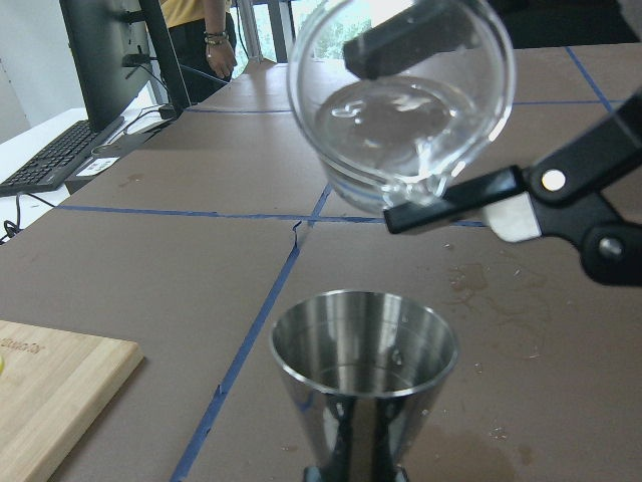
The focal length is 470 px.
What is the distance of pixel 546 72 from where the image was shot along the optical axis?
944mm

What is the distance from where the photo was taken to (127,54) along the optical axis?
0.992 m

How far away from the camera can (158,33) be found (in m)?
1.010

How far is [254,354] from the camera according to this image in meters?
0.396

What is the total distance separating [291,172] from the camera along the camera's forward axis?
2.280ft

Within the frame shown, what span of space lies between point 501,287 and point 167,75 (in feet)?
2.985

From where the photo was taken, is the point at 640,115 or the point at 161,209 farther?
the point at 161,209

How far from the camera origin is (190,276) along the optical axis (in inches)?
19.80

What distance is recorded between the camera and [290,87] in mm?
133

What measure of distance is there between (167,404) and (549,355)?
29.8 cm

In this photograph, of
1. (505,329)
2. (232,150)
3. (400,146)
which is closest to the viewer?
(400,146)

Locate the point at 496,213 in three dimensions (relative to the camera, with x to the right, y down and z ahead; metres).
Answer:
(0.045, -0.008, 0.122)

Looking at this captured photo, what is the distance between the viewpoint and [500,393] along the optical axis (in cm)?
33.6

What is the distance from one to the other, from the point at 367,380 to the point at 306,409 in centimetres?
3.2

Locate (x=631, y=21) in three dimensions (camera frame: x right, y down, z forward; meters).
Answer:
(0.075, -0.054, 0.112)

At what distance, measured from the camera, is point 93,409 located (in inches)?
13.95

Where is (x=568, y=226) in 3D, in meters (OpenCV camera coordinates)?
(0.059, -0.004, 0.112)

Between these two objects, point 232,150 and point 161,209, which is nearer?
point 161,209

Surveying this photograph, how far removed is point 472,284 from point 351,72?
34.9cm

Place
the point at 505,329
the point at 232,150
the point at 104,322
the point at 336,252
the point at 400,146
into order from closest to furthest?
the point at 400,146 < the point at 505,329 < the point at 104,322 < the point at 336,252 < the point at 232,150

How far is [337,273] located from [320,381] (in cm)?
33.2

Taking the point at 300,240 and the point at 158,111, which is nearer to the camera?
the point at 300,240

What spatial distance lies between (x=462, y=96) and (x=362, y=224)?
0.430 metres
